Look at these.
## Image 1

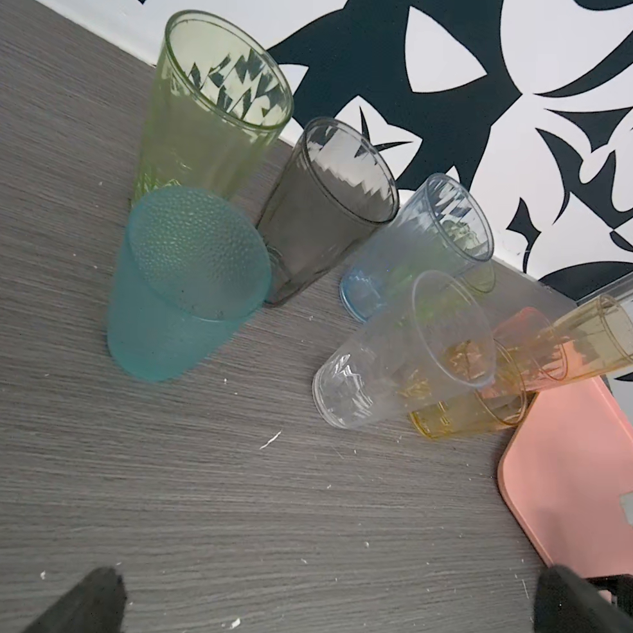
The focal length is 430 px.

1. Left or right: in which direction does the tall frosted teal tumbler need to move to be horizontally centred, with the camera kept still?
Right.
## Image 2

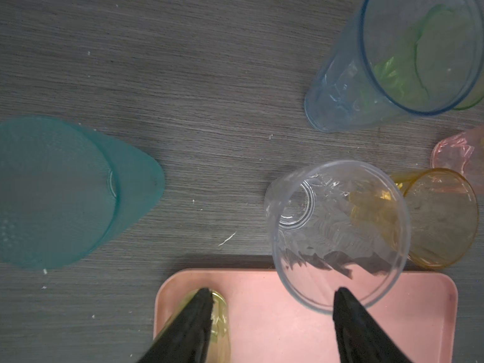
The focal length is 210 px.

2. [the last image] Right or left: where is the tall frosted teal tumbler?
Left.
